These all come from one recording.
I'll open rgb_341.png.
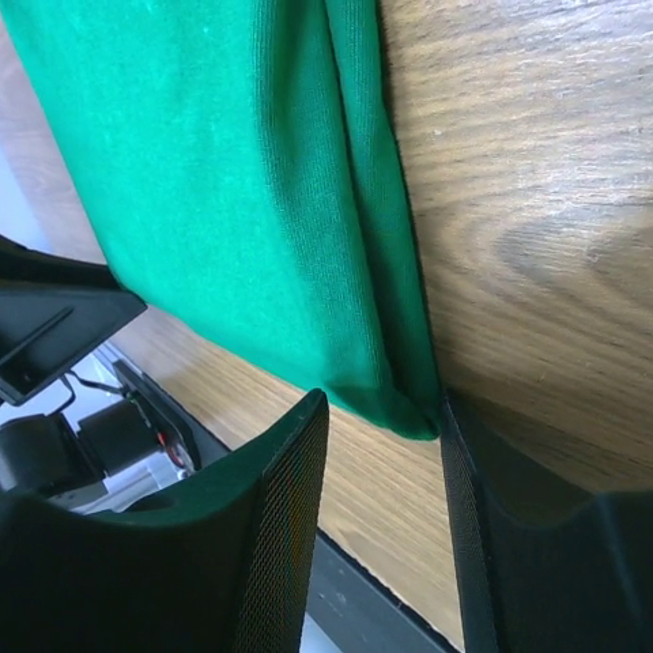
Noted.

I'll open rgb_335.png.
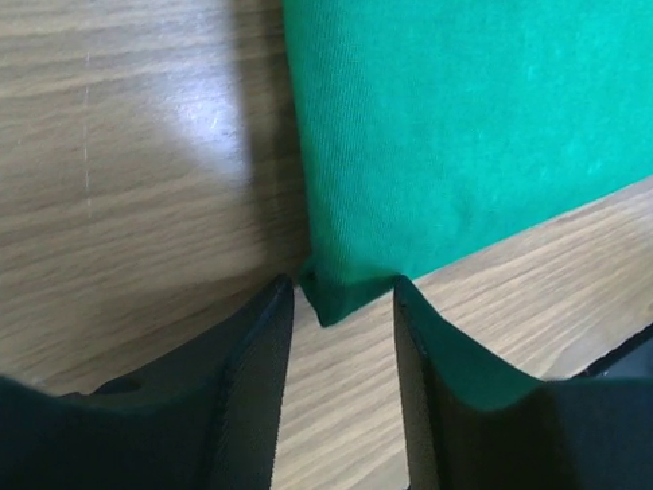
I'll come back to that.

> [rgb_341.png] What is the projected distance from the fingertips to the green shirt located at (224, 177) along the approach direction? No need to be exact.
roughly 0.05 metres
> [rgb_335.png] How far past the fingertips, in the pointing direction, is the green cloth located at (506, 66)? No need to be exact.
roughly 0.04 metres
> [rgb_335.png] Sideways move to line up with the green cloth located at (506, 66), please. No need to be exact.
0.05 metres right
